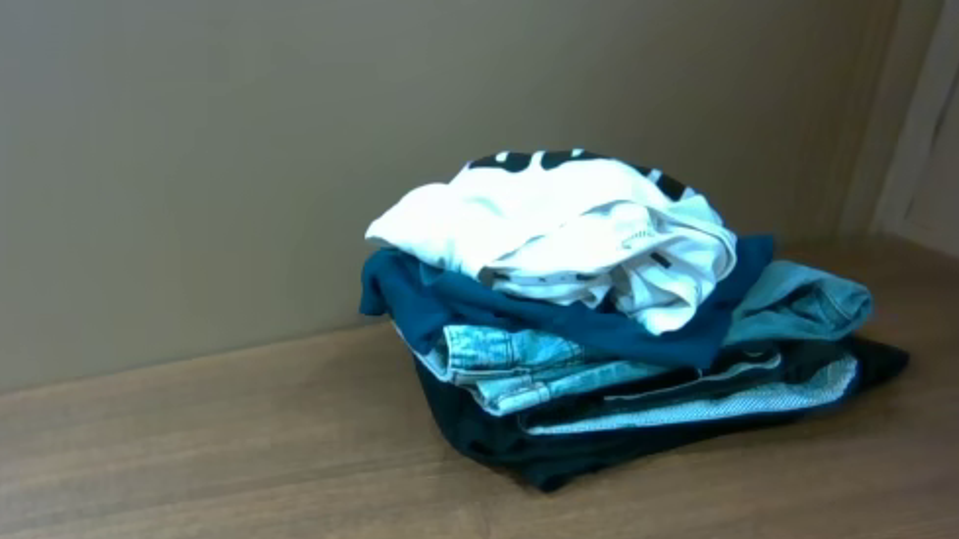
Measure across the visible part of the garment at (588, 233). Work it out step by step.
True size ≈ 20.9 cm
Edge pixels: (420, 187), (726, 272)
Apparent size = √((726 − 420)² + (272 − 187)²) = 318 px
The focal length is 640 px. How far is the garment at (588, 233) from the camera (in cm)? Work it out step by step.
Distance from the camera = focal length × true size / apparent size = 640 × 20.9 / 318 = 42.1 cm
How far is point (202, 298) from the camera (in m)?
0.61
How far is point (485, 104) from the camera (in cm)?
54.3
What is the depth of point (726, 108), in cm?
56.6
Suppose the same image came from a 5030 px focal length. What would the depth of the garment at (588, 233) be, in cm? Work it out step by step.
Distance from the camera = focal length × true size / apparent size = 5030 × 20.9 / 318 = 330.6 cm
